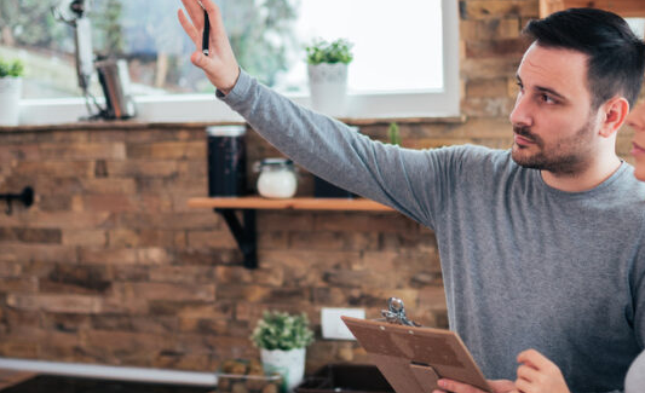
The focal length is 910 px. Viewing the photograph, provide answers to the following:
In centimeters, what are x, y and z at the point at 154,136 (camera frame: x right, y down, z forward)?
(-54, -19, 294)

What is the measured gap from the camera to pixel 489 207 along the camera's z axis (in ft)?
5.37

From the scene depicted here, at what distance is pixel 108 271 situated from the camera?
3.04m

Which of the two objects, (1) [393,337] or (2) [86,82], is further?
(2) [86,82]

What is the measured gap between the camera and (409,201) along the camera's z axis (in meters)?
1.77

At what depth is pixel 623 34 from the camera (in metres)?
1.55

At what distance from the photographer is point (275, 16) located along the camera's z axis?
290 cm

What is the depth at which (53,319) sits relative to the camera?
10.2ft

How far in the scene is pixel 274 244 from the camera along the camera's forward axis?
283 centimetres

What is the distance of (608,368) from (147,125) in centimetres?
182

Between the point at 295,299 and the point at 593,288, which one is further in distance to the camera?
the point at 295,299

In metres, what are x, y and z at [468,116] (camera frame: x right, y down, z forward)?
(0.41, -0.23, 2.56)

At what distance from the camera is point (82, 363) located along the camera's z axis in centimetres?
310

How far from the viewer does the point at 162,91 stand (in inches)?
120

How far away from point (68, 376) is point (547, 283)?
2022mm

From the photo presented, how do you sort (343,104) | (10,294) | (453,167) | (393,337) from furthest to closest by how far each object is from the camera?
(10,294) > (343,104) > (453,167) > (393,337)

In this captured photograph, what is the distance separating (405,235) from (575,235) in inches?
45.6

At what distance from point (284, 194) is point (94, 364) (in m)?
0.97

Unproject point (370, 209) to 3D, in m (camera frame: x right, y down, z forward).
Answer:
(0.13, 0.04, 2.50)

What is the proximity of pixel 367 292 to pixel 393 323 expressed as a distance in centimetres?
128

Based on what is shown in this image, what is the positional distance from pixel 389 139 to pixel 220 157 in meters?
0.50

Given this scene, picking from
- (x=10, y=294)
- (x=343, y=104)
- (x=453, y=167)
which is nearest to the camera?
(x=453, y=167)

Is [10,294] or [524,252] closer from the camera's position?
[524,252]
